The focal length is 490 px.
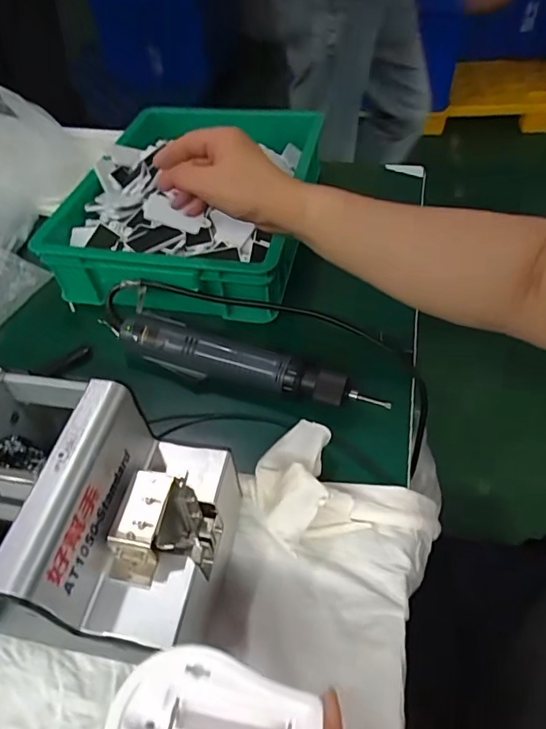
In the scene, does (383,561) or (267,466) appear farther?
(267,466)

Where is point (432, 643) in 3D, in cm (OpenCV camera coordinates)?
(18.8, 32.9, 57.4)

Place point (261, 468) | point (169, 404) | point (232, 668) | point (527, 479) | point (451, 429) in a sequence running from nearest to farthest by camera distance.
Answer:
point (232, 668)
point (261, 468)
point (169, 404)
point (527, 479)
point (451, 429)

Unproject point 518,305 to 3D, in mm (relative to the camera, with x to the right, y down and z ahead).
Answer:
(184, -44, 364)

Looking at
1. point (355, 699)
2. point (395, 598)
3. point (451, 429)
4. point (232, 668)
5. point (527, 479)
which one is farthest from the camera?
point (451, 429)

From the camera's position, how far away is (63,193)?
667 mm

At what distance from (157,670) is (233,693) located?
0.117 feet

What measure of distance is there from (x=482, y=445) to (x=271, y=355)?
994 millimetres

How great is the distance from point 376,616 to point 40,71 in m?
1.932

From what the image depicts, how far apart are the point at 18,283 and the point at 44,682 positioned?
0.415m

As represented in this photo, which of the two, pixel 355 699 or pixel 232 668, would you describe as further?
pixel 355 699

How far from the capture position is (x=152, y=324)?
0.481 metres

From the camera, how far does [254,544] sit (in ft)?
1.205

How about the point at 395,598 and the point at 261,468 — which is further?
the point at 261,468

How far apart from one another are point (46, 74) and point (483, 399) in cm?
172.0

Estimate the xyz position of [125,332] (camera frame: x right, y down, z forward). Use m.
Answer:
(-0.145, -0.032, 0.476)

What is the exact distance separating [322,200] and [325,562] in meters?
0.278

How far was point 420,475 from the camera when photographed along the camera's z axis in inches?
34.96

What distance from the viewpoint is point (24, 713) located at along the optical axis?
30.8 cm

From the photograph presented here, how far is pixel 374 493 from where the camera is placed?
380mm

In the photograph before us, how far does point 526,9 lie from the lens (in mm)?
1981

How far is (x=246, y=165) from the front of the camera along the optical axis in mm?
385

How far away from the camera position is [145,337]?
0.472m
